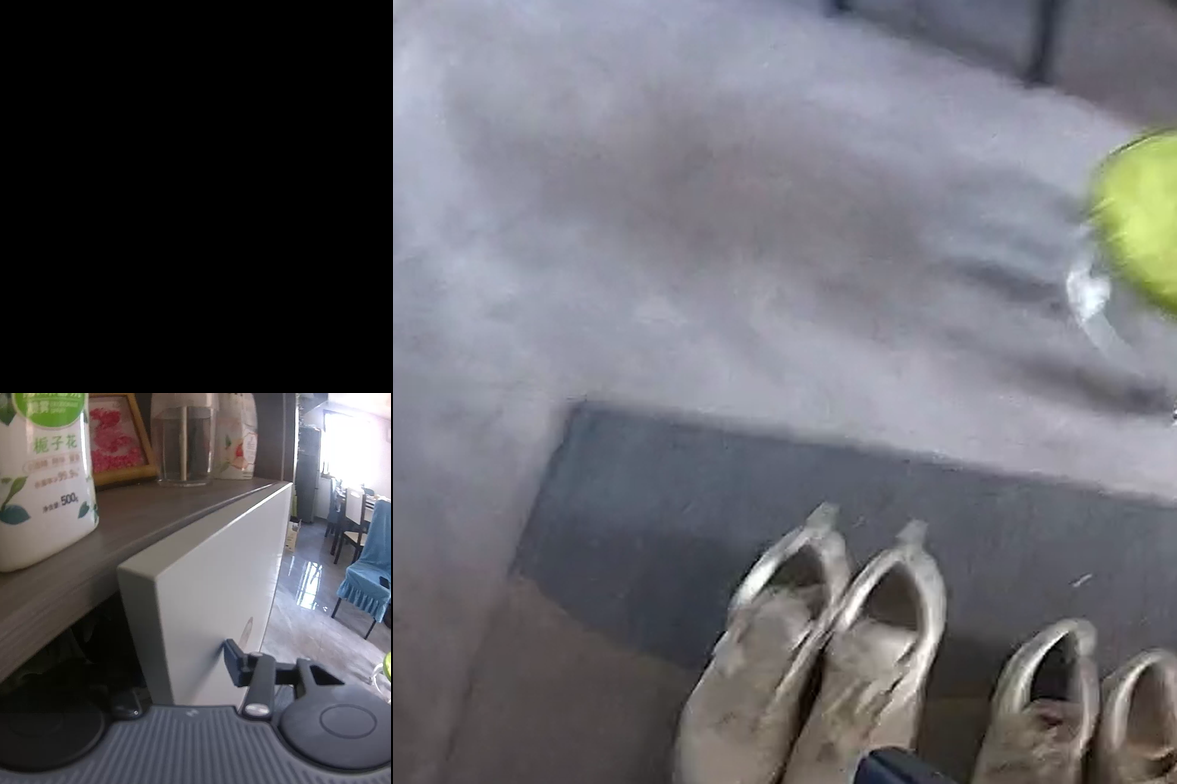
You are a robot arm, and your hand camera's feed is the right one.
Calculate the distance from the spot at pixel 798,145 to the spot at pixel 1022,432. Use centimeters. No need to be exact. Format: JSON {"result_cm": 51}
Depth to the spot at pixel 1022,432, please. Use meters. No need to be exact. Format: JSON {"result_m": 1.20}
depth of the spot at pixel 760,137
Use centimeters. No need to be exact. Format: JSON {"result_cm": 147}
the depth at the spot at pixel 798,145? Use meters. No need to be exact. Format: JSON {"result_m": 1.46}
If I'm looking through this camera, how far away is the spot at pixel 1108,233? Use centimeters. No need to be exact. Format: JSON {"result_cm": 111}
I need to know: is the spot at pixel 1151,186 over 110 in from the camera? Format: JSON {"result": false}
